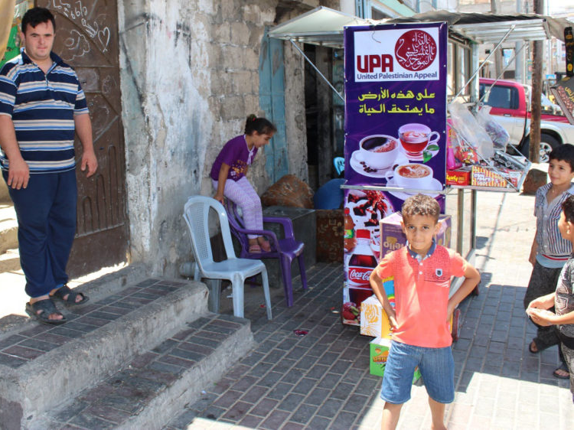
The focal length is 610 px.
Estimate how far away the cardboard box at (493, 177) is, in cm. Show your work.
Edges: (470, 176), (521, 181)
Real span: about 38.5 cm
Span in pixels = sqrt((521 - 470)^2 + (181 - 176)^2) = 51 px
Distance = focal length * real span / span in pixels = 610 * 38.5 / 51 = 460.5 cm
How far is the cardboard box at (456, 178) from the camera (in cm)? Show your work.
Edges: (445, 177), (470, 177)
Real span: about 19.1 cm
Span in pixels = 470 - 445 = 25 px
Distance = focal length * real span / span in pixels = 610 * 19.1 / 25 = 466.0 cm
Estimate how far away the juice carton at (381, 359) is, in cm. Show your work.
Edges: (369, 370), (419, 370)
Real span: about 31.8 cm
Span in pixels = 419 - 369 = 50 px
Distance = focal length * real span / span in pixels = 610 * 31.8 / 50 = 388.0 cm
